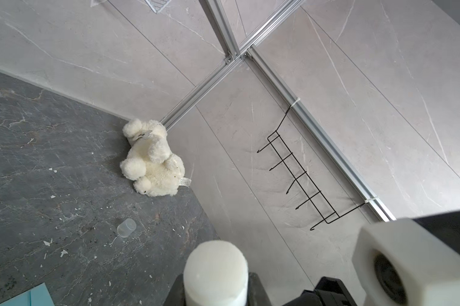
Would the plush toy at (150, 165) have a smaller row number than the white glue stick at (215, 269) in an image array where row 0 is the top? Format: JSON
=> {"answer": "yes"}
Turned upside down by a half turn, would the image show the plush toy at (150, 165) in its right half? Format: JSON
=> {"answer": "yes"}
